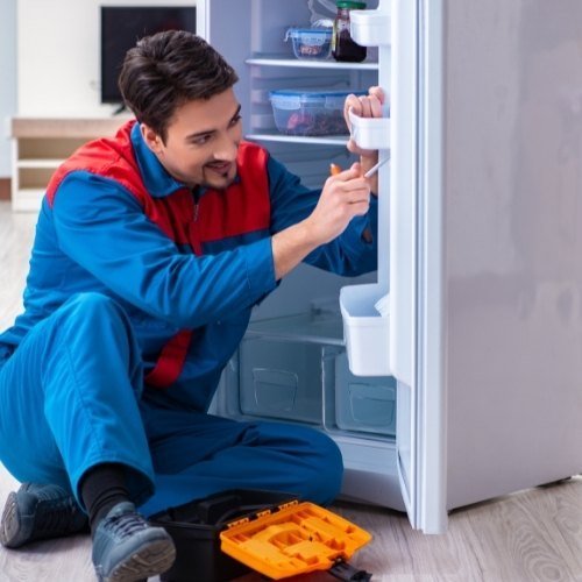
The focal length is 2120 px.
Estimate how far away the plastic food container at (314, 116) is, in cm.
442.3
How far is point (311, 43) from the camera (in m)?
4.40
